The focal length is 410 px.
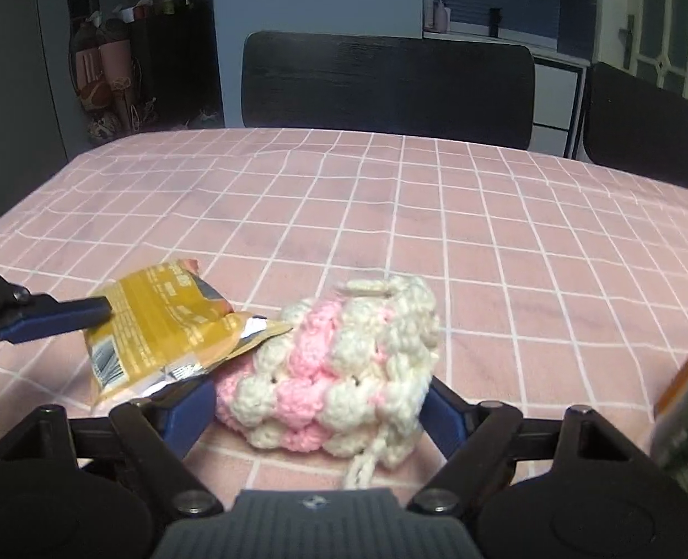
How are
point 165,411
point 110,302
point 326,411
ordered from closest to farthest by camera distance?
point 165,411 → point 326,411 → point 110,302

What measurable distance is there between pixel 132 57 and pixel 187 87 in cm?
58.1

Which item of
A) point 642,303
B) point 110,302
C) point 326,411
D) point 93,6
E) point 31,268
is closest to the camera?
point 326,411

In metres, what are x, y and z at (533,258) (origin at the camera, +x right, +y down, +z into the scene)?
(0.137, -0.015, 0.275)

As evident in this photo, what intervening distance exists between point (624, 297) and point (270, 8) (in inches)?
71.39

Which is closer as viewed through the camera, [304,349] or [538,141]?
[304,349]

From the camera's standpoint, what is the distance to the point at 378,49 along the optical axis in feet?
1.665

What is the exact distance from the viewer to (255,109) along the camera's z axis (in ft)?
1.815

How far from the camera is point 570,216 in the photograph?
0.327 meters

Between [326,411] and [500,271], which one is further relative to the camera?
[500,271]

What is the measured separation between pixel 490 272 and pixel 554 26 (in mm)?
2348

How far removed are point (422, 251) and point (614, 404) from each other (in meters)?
0.161

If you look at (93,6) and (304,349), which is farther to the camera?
(93,6)

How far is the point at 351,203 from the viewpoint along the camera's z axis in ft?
1.100

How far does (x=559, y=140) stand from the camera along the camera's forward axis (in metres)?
1.689

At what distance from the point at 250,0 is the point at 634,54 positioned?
66.32 inches

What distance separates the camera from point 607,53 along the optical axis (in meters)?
1.332

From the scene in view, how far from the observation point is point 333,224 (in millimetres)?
309

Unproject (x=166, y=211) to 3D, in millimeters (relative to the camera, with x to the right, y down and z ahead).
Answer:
(-153, -59, 331)

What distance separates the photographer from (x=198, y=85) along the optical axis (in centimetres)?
292.2

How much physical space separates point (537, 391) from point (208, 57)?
11.656ft

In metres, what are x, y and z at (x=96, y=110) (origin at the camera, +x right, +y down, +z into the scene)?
(-1.582, -1.104, 2.157)

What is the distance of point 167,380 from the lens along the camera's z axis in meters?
0.135
